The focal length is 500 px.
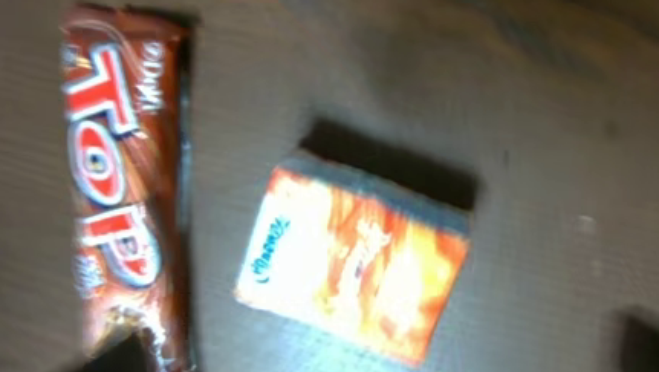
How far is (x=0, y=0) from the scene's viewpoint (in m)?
0.209

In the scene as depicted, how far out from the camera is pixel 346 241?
0.169m

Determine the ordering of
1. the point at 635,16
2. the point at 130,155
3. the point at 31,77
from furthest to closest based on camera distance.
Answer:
1. the point at 31,77
2. the point at 130,155
3. the point at 635,16

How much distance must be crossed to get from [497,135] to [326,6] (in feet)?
0.257

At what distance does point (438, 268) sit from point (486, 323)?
0.162ft

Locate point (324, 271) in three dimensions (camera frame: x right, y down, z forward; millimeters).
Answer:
(-1, 30, 173)

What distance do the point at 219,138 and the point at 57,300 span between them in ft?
0.370

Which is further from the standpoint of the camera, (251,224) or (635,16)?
(251,224)

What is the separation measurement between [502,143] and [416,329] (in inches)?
2.90

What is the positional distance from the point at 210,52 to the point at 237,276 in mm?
91

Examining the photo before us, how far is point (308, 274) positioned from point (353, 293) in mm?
17

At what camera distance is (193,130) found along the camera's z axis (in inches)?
7.99

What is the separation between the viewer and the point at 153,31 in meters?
0.184

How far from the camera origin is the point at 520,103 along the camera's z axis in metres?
0.173

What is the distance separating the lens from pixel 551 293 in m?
0.185

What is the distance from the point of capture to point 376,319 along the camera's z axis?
17.2cm

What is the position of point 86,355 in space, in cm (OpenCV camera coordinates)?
(-11.2, 7.9, 24.0)

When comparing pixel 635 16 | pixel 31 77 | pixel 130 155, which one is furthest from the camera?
pixel 31 77

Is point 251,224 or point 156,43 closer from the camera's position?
point 156,43

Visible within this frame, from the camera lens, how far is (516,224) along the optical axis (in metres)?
0.182

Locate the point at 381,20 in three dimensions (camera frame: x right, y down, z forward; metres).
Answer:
(0.019, -0.060, 0.177)

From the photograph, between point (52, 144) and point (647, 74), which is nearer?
point (647, 74)

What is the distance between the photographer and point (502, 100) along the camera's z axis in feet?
0.570
